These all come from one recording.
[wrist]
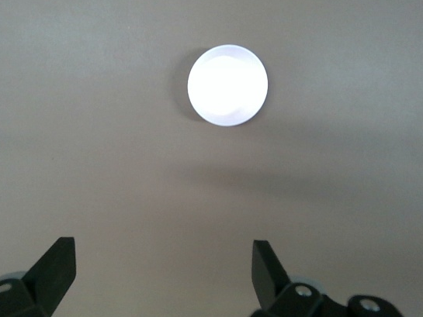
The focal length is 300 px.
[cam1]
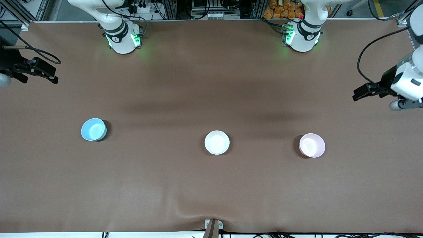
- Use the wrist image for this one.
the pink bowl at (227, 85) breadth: 12.3 cm
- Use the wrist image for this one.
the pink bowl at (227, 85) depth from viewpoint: 47.5 cm
